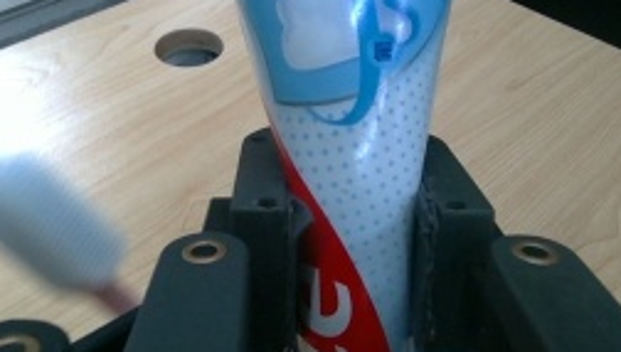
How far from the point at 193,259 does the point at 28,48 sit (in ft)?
1.188

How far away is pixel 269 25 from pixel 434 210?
38mm

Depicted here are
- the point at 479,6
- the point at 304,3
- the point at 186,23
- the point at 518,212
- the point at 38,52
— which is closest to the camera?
the point at 304,3

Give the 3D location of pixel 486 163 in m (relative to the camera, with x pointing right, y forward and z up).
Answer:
(0.105, 0.321, 0.007)

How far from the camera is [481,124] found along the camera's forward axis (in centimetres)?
34.6

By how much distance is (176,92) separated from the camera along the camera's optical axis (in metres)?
0.348

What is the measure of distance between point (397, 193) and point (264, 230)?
23 millimetres

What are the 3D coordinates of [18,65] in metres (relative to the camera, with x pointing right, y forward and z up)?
(-0.197, 0.357, 0.075)

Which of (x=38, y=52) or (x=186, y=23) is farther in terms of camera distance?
(x=186, y=23)

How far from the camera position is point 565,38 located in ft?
1.400

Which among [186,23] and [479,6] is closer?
[186,23]

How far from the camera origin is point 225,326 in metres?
0.061

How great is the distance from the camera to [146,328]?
0.060m

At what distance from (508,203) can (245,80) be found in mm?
185

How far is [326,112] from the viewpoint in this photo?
0.270 feet

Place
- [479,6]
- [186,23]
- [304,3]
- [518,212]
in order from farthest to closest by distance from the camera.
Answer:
[479,6] → [186,23] → [518,212] → [304,3]

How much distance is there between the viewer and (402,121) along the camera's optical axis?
0.277ft

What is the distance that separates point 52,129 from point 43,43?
9.5 centimetres

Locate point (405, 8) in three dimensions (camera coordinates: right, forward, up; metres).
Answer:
(0.014, 0.078, 0.025)

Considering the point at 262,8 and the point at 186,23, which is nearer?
the point at 262,8

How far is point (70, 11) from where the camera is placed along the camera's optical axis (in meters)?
1.477

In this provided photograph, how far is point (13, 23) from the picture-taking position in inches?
57.10
